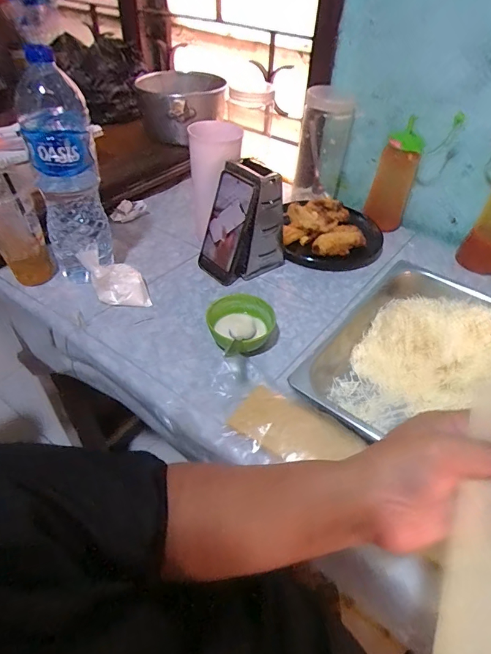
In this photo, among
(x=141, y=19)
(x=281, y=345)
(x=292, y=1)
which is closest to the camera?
(x=281, y=345)

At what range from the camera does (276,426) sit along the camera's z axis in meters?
0.459

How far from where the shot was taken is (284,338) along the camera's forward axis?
1.950 ft

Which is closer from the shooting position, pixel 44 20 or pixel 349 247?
pixel 349 247

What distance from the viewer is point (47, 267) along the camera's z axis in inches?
25.09

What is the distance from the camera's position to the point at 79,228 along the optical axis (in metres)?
0.592

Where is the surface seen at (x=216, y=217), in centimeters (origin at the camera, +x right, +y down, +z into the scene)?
(-4.7, -17.6, 65.9)

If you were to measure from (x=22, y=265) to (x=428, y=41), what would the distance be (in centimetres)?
74.3

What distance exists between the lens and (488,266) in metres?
0.733

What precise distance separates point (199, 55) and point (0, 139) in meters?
0.566

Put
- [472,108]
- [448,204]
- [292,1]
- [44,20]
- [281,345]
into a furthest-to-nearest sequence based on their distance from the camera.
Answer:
[44,20] → [292,1] → [448,204] → [472,108] → [281,345]

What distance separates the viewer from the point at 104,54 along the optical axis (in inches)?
39.13

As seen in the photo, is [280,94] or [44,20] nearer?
[280,94]

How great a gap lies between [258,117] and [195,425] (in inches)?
30.36

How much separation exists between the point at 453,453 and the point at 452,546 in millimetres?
74

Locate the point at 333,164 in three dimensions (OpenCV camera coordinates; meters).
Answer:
(0.185, -0.342, 0.859)

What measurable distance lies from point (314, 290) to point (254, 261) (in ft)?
0.364

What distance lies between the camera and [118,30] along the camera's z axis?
1.185 meters

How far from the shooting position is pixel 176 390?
515mm

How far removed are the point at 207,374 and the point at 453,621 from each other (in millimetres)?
348

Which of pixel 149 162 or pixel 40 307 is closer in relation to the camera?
pixel 40 307

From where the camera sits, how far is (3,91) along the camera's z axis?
37.97 inches

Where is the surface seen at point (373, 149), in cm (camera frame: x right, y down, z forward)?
(25.6, -35.6, 81.7)
